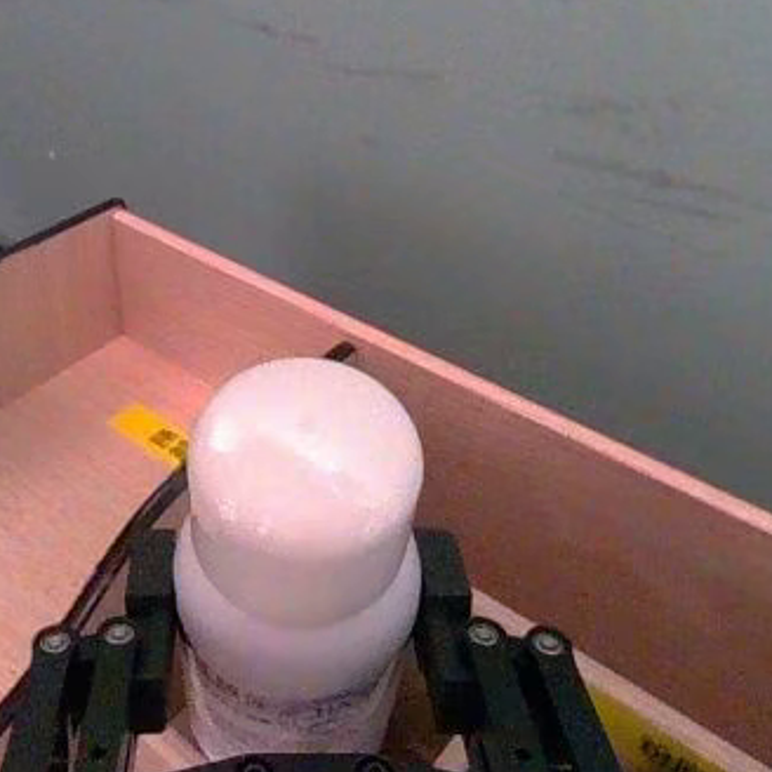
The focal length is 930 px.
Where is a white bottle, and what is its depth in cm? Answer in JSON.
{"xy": [295, 566], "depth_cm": 12.9}
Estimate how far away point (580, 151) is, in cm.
30.2
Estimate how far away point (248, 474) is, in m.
0.131
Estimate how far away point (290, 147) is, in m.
0.387
